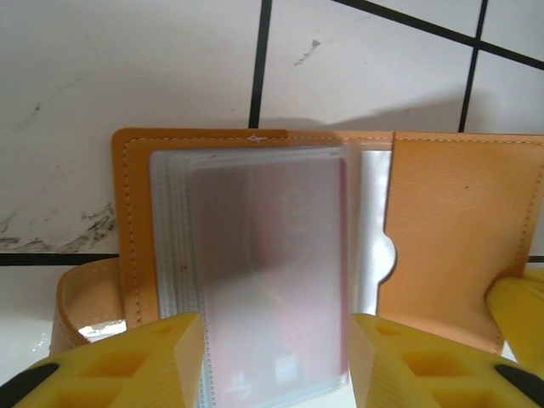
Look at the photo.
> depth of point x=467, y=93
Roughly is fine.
0.15 metres
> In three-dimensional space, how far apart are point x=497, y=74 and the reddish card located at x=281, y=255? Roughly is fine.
0.14 metres
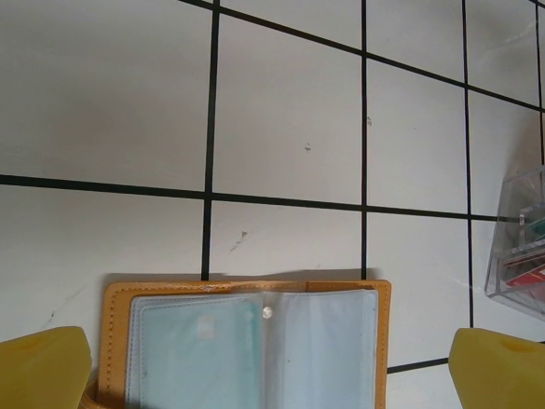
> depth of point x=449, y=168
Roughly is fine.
0.27 metres
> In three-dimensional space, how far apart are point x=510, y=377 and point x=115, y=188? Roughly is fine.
0.16 metres
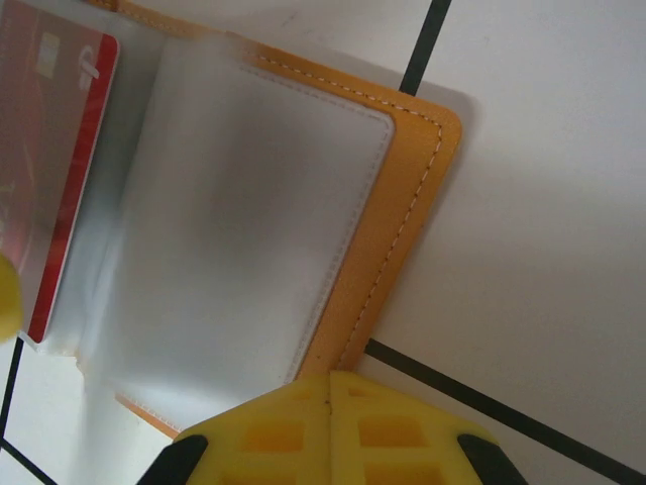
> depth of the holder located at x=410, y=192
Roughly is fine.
0.08 metres
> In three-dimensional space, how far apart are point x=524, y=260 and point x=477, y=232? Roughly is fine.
0.01 metres
